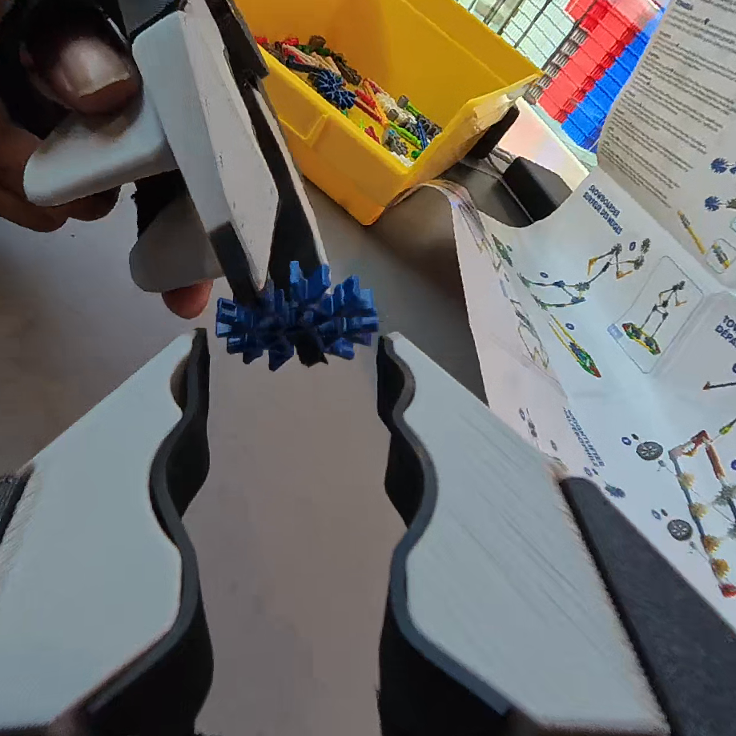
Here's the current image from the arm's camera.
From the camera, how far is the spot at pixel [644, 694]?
Approximately 67 millimetres.
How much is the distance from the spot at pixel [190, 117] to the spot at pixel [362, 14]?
Roughly 583 millimetres in a straight line.
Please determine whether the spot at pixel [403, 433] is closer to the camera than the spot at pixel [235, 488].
Yes
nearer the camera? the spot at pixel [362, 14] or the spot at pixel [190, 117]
The closer one is the spot at pixel [190, 117].
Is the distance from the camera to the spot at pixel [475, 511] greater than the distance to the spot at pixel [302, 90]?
No
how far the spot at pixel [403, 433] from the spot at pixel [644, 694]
They're about 49 millimetres apart.
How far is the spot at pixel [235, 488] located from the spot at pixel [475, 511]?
Just about 161 millimetres.
